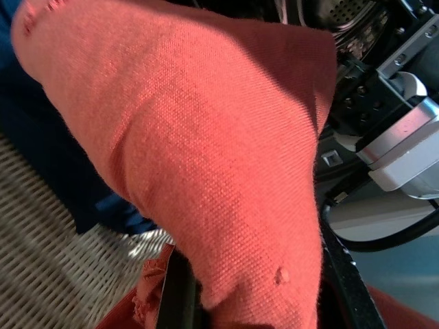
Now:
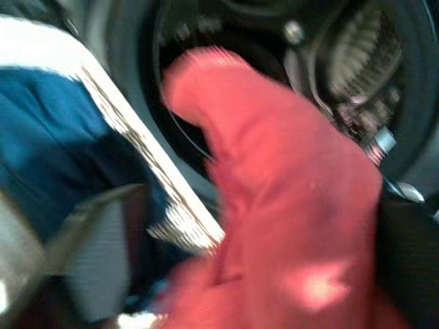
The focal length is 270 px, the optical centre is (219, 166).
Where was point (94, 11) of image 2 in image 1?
out of view
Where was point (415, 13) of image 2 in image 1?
out of view
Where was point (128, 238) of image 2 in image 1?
on the gripper
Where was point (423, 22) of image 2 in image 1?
out of view
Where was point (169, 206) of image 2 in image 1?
hidden
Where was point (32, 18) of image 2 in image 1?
out of view
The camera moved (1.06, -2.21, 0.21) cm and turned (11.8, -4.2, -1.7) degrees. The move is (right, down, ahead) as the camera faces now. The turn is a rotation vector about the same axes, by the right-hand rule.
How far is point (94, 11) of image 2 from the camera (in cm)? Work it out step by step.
Match in image 1: out of view, so can't triangulate
Depth by eye ≈ 26.6 cm
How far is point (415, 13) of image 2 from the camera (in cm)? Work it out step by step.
Match in image 1: out of view, so can't triangulate
Depth by eye ≈ 19.1 cm
